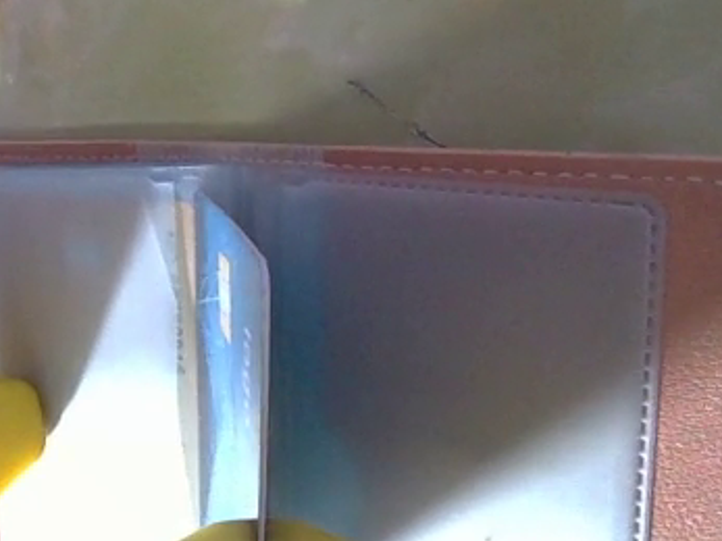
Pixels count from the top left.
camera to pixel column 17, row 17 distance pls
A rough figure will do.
about 0.15 m
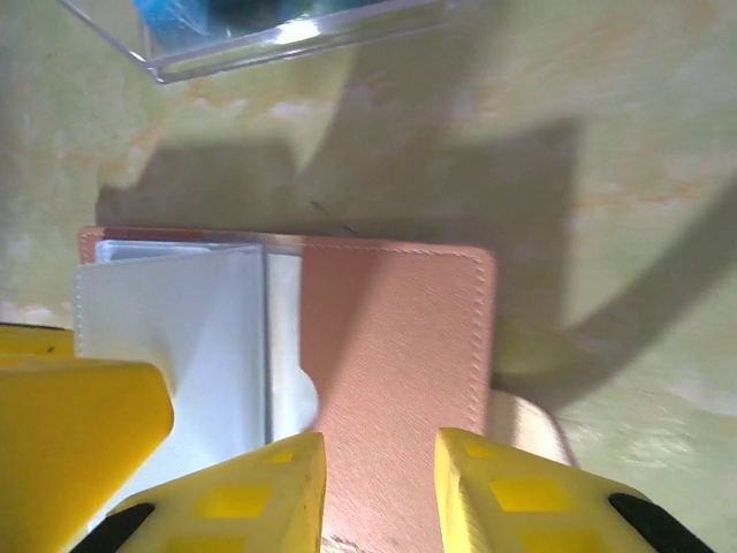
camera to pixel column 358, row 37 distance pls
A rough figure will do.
about 0.13 m
